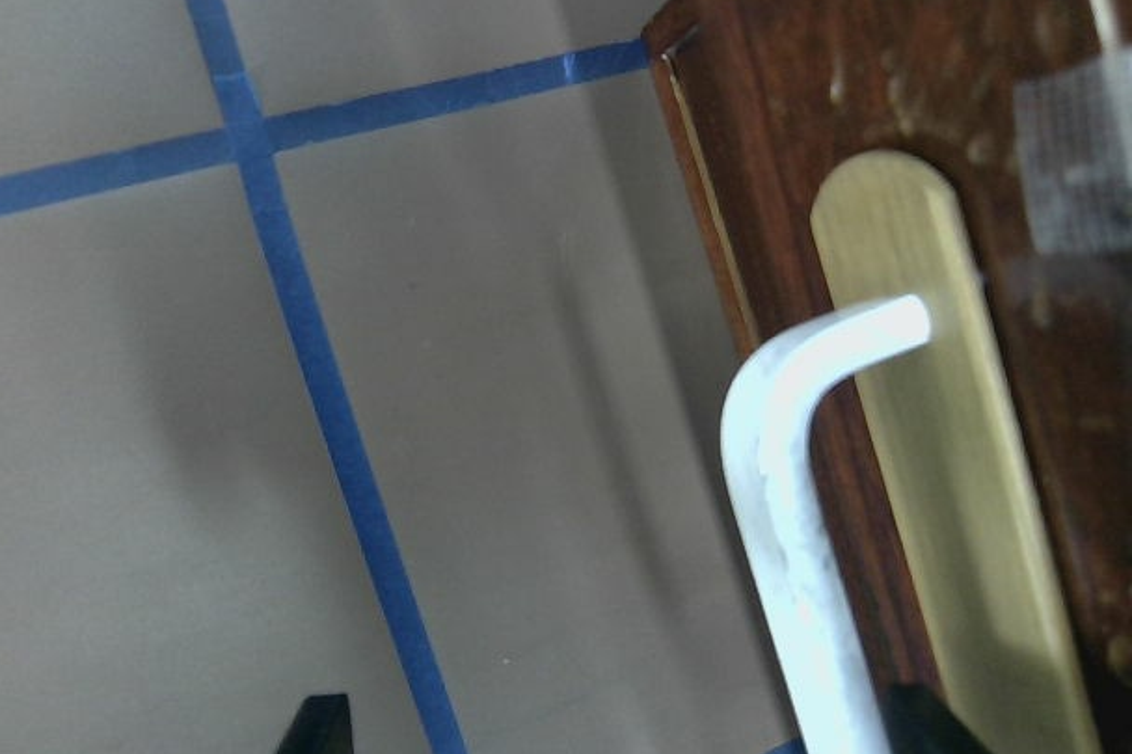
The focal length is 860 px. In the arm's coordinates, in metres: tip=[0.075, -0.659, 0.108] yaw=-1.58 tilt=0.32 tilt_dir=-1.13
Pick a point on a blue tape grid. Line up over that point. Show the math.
Blue tape grid: pixel (248, 144)
Going straight down, the gripper lands at: (482, 597)
Gap right in the picture ≈ -0.066 m
Gap up in the picture ≈ 0.133 m
Picture right, in the arm's axes = (cos(yaw), sin(yaw)) = (cos(-1.58), sin(-1.58)) = (-0.009, -1.000)
Picture up, in the arm's axes = (-sin(yaw), cos(yaw)) = (1.000, -0.009)
Move = gap right × picture right + gap up × picture up = -0.066 × (-0.009, -1.000) + 0.133 × (1.000, -0.009) = (0.134, 0.065) m
New position = tip + move = (0.075, -0.659) + (0.134, 0.065) = (0.209, -0.594) m
Distance to move = √(0.134² + 0.065²) = 0.149 m
Lined up before moving (within 0.02 m)? 0.149 ≥ 0.02, so no
